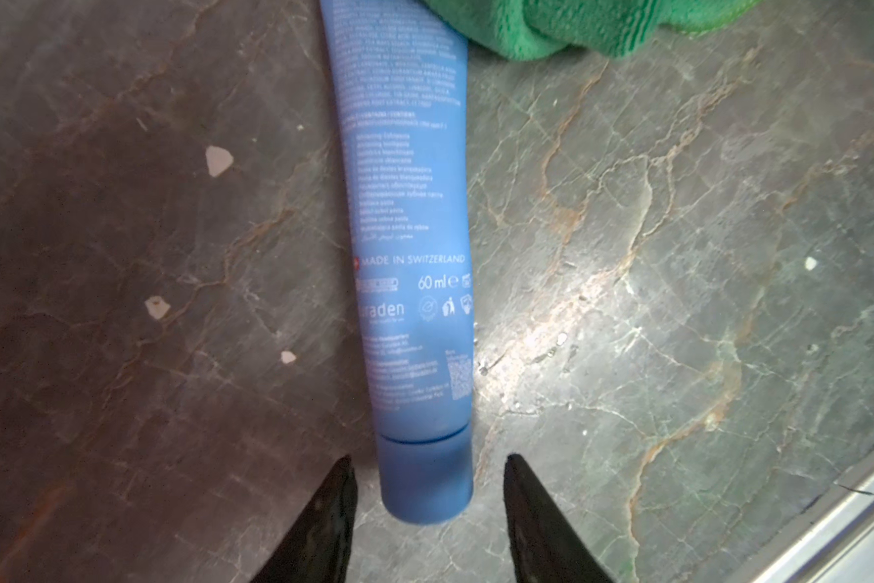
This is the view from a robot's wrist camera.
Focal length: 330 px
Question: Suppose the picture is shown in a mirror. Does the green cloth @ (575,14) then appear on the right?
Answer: no

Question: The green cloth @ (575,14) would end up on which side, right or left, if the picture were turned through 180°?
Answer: left

